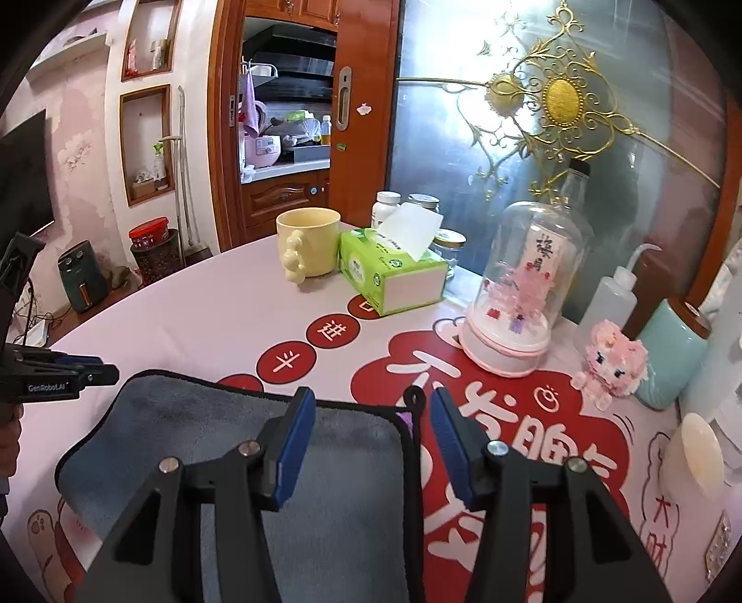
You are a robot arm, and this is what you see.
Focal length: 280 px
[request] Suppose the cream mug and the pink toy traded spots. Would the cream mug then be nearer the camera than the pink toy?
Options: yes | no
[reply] yes
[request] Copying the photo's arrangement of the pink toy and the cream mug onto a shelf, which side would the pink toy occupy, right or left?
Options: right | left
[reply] right
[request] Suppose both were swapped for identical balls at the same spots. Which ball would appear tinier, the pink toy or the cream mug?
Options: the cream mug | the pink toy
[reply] the cream mug
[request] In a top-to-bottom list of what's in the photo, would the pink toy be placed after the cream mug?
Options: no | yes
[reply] yes
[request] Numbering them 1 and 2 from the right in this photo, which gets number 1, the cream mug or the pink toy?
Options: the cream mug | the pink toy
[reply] the pink toy
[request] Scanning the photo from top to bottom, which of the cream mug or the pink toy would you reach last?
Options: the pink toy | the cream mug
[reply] the pink toy
